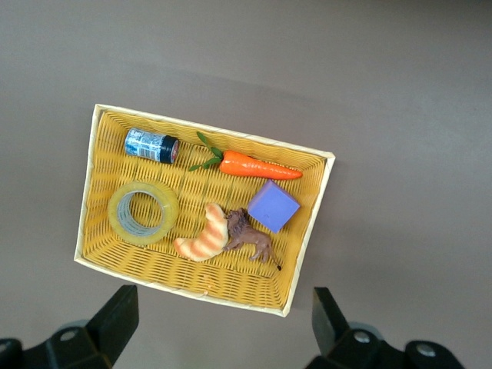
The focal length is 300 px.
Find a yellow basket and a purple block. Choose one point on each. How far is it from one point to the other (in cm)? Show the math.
Yellow basket: at (229, 280), depth ≈ 54.9 cm
Purple block: at (272, 207), depth ≈ 49.0 cm
Gap in the image plane ≈ 15.8 cm
Depth gap = 54.9 − 49.0 = 5.9 cm
Straight-line distance = √(gap in the image plane² + depth gap²) = √(15.8² + 5.9²) = 16.9 cm
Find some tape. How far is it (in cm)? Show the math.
Location: (134, 232)
Edge pixels: (108, 213), (177, 213)
Size in pixels = 177 − 108 = 69 px
Actual size ≈ 11.6 cm
Distance = focal length × actual size / size in pixels = 300 × 11.6 / 69 = 50.4 cm
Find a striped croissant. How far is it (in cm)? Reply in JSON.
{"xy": [198, 249], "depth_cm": 53.2}
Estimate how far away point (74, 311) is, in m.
0.60
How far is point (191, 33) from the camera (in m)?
0.51
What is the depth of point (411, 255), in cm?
55.1
